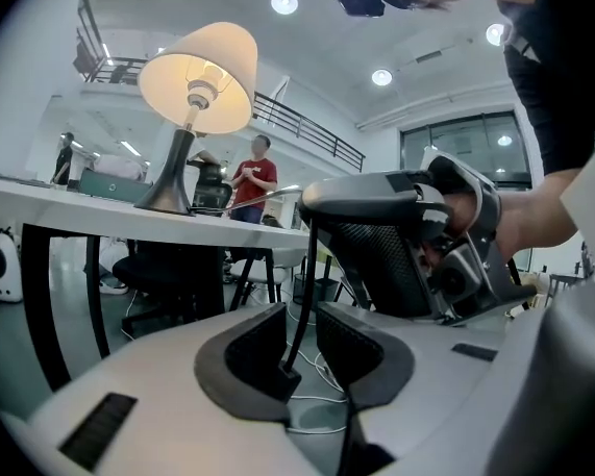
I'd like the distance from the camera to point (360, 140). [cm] Around 452.9 cm.
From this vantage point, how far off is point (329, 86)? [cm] Looks like 327.2 cm.
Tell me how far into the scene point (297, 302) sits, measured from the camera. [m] I'd say 1.603 m.
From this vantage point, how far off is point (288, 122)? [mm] Somewhere near 3166 mm.
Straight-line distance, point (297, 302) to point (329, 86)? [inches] It's about 207.9 in.
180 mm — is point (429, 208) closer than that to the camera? yes
